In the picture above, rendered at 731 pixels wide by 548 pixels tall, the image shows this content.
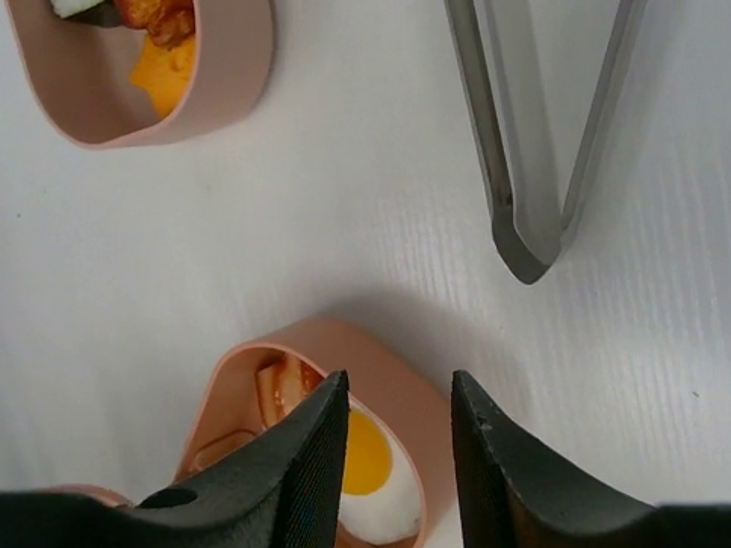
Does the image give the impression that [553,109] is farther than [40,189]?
No

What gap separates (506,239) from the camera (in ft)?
0.63

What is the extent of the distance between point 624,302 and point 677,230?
0.091 ft

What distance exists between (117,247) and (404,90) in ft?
0.60

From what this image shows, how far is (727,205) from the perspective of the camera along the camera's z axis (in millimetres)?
164

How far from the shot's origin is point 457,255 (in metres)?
0.21

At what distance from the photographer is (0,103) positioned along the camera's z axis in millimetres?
340

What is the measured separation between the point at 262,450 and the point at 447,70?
15.1cm

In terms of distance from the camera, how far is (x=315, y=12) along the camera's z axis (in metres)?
0.22

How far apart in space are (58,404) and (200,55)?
27.4 centimetres

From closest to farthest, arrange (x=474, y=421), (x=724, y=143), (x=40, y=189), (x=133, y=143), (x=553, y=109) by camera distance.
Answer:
(x=474, y=421)
(x=724, y=143)
(x=553, y=109)
(x=133, y=143)
(x=40, y=189)

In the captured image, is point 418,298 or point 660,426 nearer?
point 660,426

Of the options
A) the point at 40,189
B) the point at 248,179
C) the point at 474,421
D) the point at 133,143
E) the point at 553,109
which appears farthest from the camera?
the point at 40,189

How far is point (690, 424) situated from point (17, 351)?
38.9 centimetres

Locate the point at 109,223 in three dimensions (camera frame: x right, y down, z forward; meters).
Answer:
(-0.130, -0.026, 0.314)

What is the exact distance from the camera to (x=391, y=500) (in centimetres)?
24.7

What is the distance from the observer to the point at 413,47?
0.674ft

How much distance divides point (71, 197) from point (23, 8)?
10.0 cm

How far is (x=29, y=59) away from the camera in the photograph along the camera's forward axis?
25.1 centimetres

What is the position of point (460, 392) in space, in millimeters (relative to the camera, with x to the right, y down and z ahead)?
(20, 25, 124)

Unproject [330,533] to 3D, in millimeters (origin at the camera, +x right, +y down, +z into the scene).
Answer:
(-6, 48, 108)

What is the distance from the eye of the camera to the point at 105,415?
35.7 cm

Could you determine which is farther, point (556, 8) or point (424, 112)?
point (424, 112)
